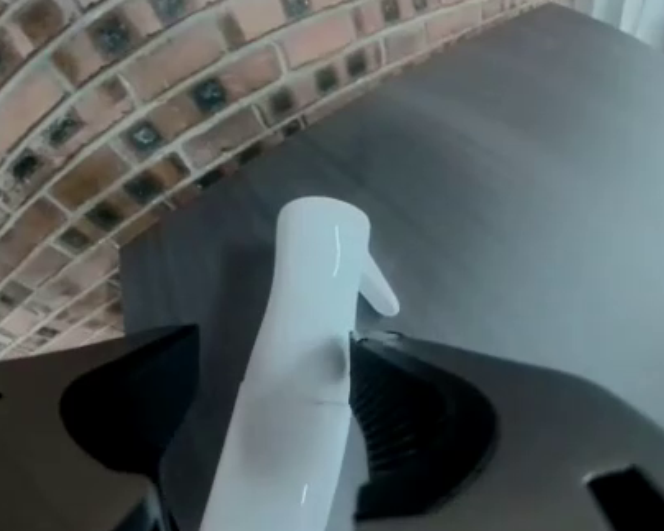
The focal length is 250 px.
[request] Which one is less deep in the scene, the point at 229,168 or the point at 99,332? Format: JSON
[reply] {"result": "point at 229,168"}
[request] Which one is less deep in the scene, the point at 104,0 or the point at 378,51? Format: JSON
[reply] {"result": "point at 104,0"}
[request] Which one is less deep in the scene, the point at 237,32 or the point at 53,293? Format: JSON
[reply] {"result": "point at 237,32"}
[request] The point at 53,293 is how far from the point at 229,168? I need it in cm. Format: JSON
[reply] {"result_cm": 41}
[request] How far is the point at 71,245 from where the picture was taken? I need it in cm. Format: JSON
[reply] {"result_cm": 25}
